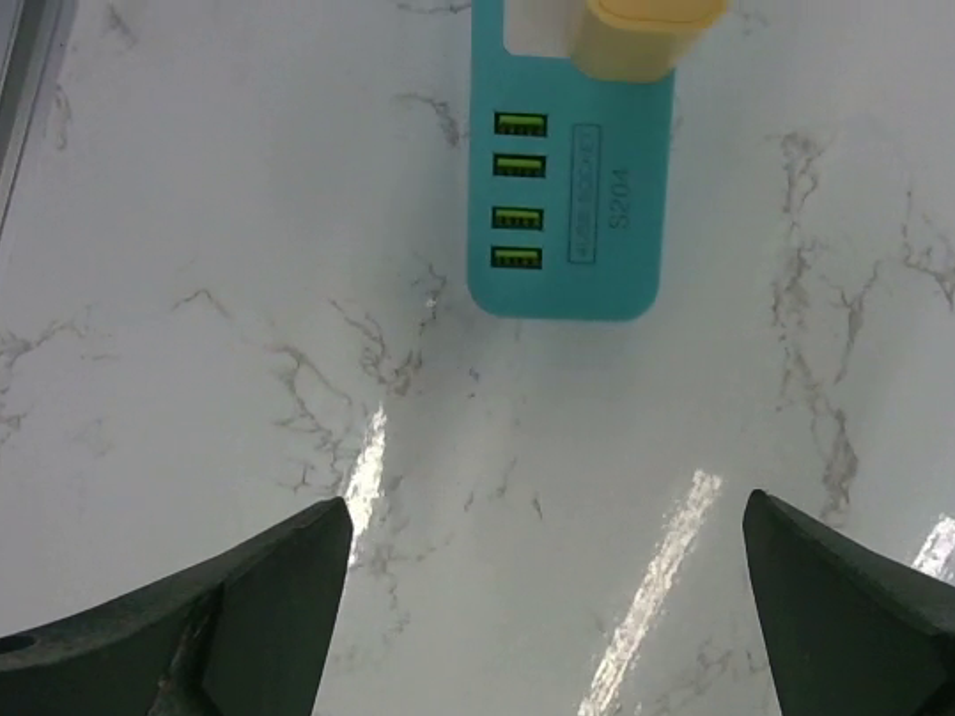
The distance separating the teal power strip from the fingertips is eight centimetres.
The gap between the jaw tips and the yellow plug is about ten centimetres.
